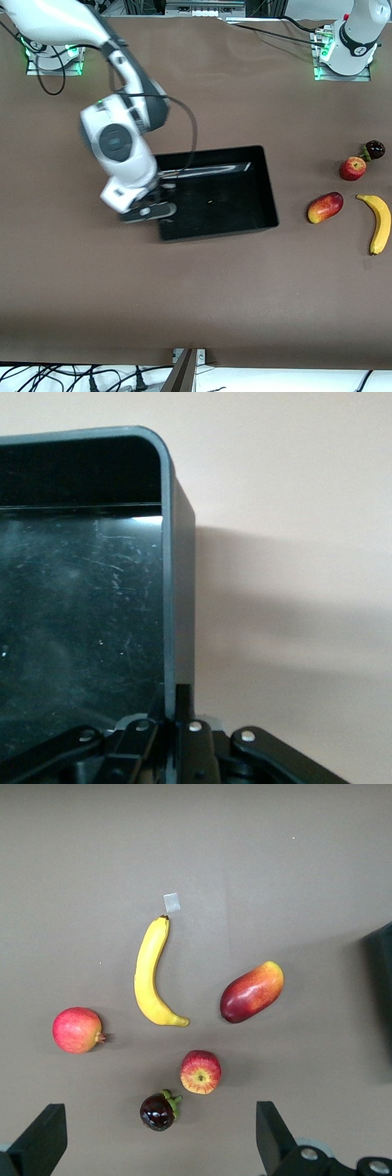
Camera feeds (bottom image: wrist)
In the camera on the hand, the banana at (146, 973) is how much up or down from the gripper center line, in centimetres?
Up by 5.4 cm
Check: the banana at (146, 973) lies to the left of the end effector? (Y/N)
Y
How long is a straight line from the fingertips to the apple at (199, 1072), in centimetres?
36.0 cm
